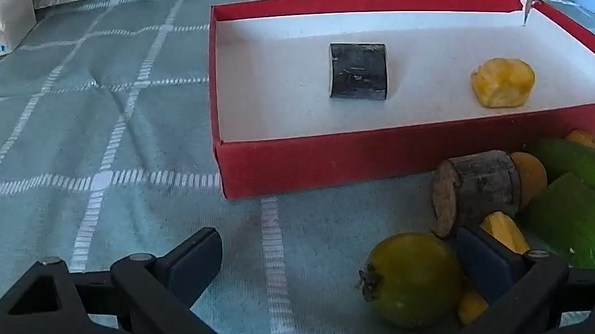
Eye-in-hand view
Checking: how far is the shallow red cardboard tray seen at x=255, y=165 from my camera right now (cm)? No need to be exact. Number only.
18

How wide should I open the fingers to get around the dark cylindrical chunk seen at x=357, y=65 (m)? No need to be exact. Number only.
0.03

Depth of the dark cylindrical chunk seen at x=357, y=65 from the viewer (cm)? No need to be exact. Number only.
24

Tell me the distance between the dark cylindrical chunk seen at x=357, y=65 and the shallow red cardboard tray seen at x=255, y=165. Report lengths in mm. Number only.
96

